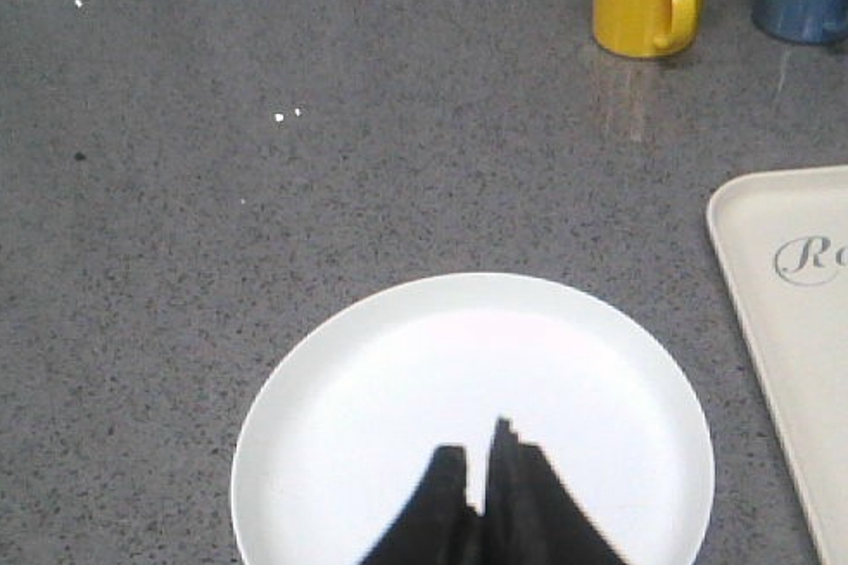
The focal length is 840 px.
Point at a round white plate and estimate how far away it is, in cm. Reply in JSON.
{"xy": [415, 368], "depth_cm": 37.9}
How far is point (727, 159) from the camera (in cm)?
46.3
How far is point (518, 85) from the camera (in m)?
0.52
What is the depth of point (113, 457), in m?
0.36
